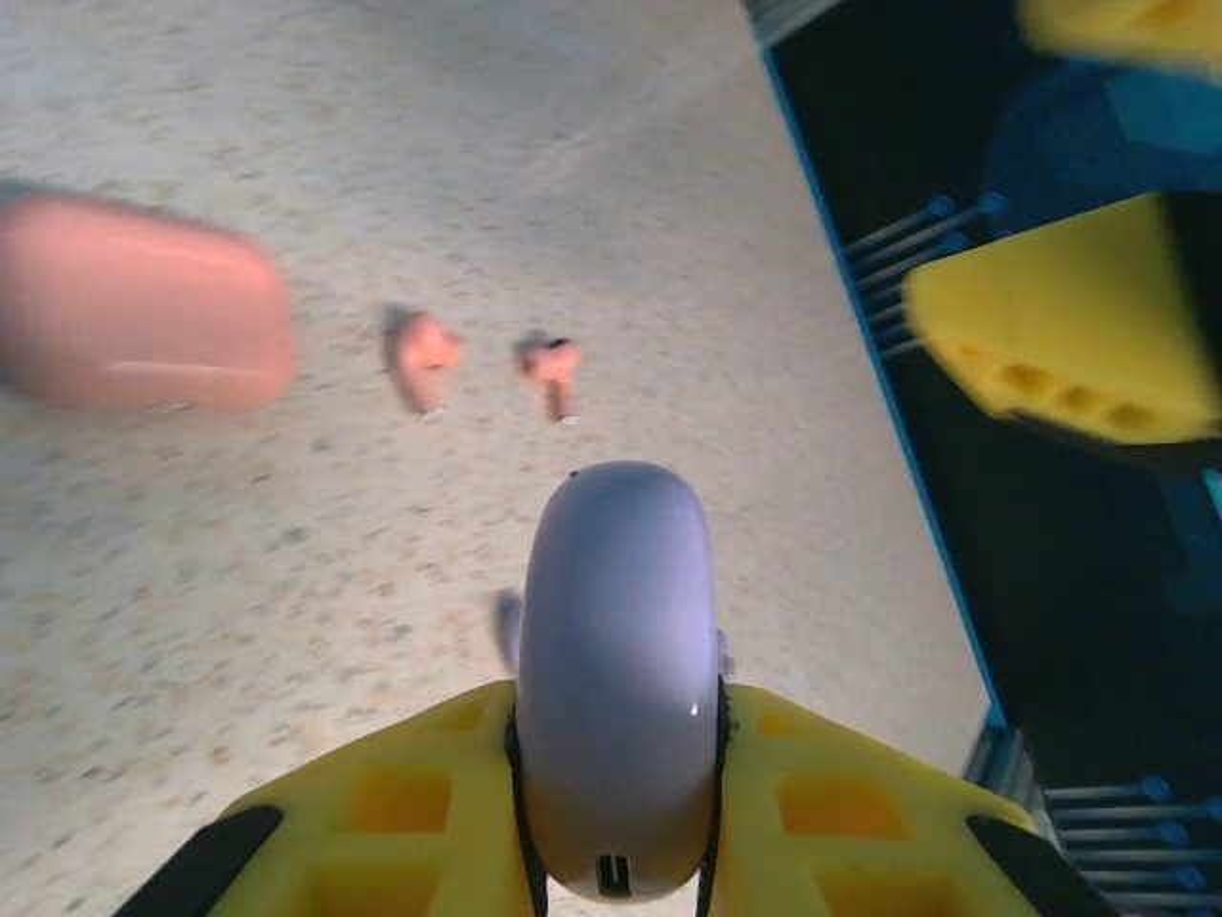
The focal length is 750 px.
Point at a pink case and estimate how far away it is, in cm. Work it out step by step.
Location: (134, 310)
Endpoints: (147, 213), (147, 409)
Size in pixels = 409 - 213 = 196 px
Real size: about 4.3 cm
Depth = focal length * real size / size in pixels = 750 * 4.3 / 196 = 16.5 cm
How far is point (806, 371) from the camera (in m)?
0.516
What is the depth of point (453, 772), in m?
0.068
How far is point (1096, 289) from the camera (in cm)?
15.7
